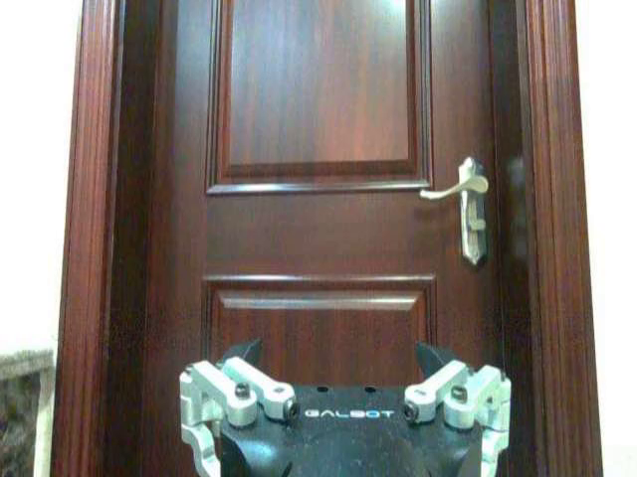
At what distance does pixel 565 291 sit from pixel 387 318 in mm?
270

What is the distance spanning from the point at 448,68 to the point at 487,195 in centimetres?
19.8

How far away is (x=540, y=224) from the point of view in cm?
48.0

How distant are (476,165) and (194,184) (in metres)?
0.541

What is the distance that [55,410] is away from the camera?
1.706 ft

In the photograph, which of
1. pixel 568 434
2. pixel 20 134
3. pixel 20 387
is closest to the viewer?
pixel 568 434

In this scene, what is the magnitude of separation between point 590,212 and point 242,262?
57.9 cm

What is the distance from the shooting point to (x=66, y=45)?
1.937ft

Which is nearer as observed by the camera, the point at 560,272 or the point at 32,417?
the point at 560,272

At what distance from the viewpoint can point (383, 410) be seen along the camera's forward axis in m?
0.127

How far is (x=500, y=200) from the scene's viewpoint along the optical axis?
0.577 m

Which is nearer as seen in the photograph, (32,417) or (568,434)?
(568,434)

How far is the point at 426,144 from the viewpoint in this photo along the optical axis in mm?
613

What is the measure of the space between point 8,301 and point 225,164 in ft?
1.304

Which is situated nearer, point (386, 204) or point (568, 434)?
point (568, 434)

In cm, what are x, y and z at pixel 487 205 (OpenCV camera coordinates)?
(29.3, -4.7, 58.7)

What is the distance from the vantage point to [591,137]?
0.492 metres

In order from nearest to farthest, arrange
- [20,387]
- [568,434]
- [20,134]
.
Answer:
[568,434] < [20,387] < [20,134]

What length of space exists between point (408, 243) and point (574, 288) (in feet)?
0.821

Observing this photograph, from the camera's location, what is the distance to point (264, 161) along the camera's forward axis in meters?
0.641

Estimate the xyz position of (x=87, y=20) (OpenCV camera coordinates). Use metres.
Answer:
(-0.422, -0.291, 0.568)

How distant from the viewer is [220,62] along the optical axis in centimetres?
66.5

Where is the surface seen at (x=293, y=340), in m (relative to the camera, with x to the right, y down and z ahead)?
(-0.060, 0.141, 0.607)
